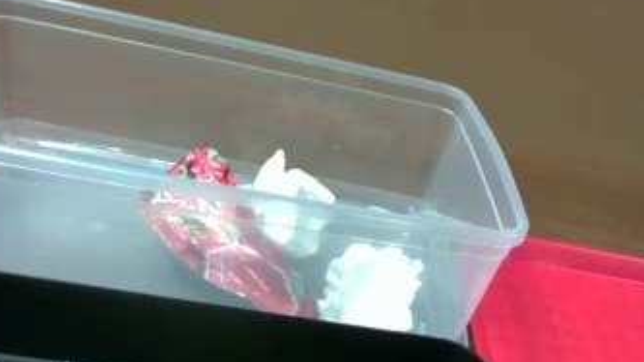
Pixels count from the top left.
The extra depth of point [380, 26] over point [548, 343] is 7.8 inches.
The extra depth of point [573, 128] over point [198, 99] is 6.5 inches.
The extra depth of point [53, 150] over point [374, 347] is 5.9 inches.
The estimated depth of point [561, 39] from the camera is 22.2 inches.
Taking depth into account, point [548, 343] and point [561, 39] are 12.4 inches apart.
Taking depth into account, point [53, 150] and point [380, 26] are 11.3 inches apart.
